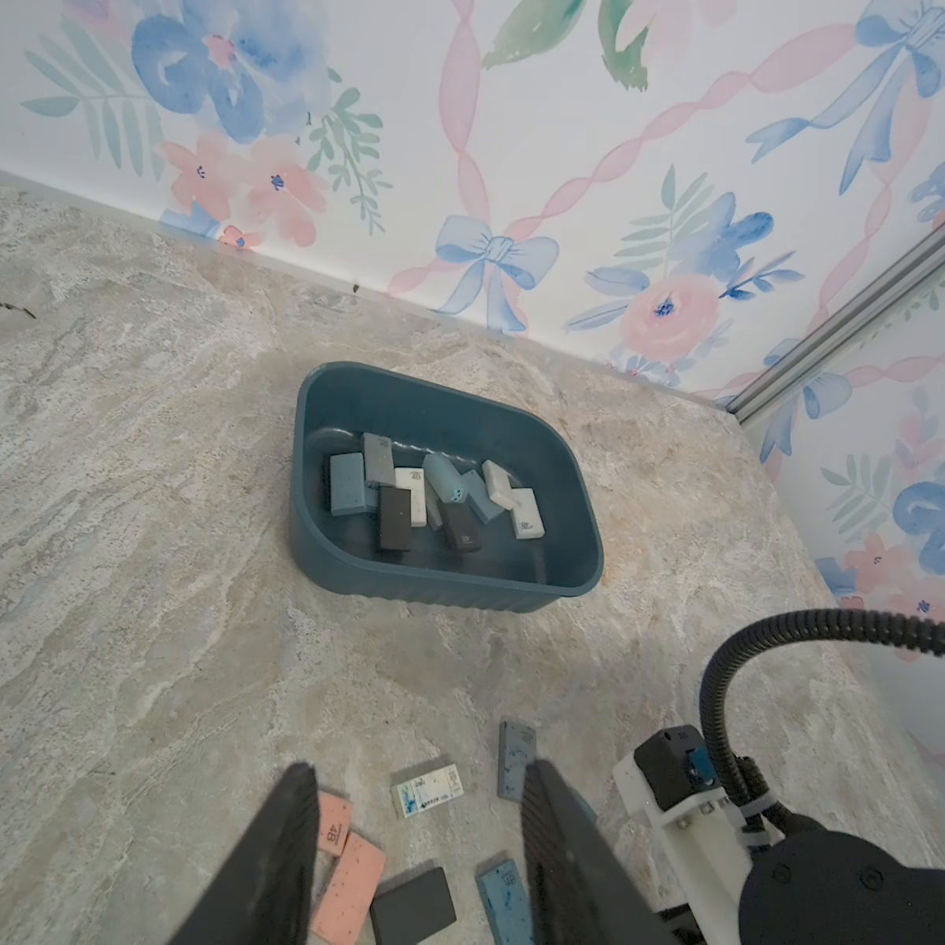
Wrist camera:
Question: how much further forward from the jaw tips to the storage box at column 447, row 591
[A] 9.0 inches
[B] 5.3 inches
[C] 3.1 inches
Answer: A

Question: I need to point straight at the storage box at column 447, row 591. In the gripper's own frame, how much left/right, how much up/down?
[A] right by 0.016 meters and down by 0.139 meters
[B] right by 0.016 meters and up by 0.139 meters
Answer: A

